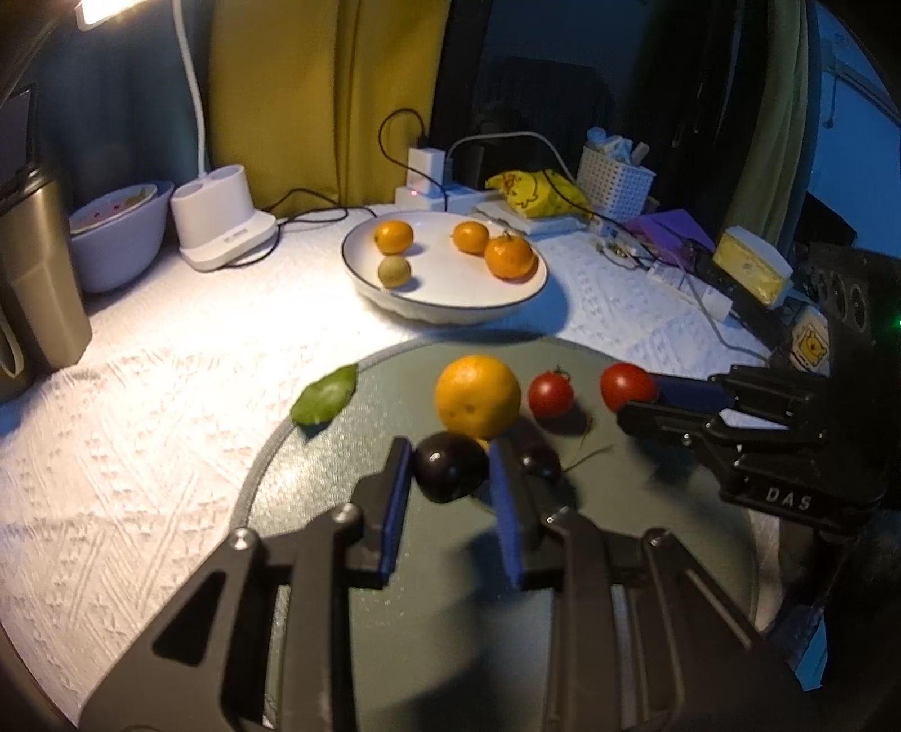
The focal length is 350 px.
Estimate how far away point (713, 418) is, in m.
0.119
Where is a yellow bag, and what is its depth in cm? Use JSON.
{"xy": [535, 192], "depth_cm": 38.1}
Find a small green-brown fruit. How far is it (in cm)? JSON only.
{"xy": [395, 272], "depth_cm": 25.5}
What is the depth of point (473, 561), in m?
0.136
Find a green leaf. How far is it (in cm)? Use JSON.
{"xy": [327, 401], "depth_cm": 18.4}
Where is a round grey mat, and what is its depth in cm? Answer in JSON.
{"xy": [316, 451], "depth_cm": 16.3}
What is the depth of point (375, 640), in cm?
10.3
